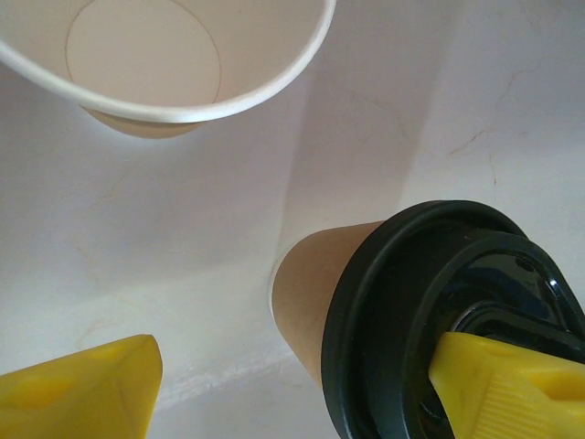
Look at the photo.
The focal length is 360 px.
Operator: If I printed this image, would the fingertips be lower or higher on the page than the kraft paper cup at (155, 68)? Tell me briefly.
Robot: In the image, the fingertips appear lower than the kraft paper cup at (155, 68).
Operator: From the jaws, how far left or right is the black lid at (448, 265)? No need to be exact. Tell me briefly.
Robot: Just about 4 centimetres right.
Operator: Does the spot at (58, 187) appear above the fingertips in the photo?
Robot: Yes.
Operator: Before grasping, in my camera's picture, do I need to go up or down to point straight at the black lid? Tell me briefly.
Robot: Up.
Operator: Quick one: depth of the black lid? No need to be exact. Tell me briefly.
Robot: Maybe 9 centimetres.
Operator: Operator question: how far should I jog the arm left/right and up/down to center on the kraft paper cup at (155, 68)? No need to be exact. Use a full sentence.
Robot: Move 6 centimetres left and 6 centimetres up to align with the kraft paper cup at (155, 68).
